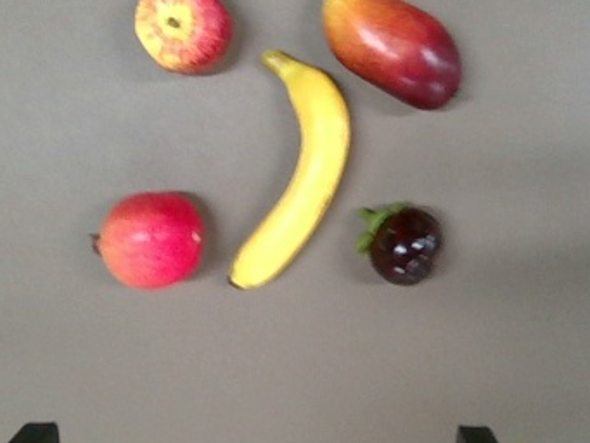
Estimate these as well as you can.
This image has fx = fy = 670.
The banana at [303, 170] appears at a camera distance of 51.6 cm.
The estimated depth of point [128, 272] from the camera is 51.3 cm.
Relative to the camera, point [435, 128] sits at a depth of 53.9 cm.
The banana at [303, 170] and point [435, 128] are 11.5 cm apart.
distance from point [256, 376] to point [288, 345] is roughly 3.9 cm
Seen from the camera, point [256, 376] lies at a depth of 57.9 cm.
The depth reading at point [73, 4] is 54.7 cm.
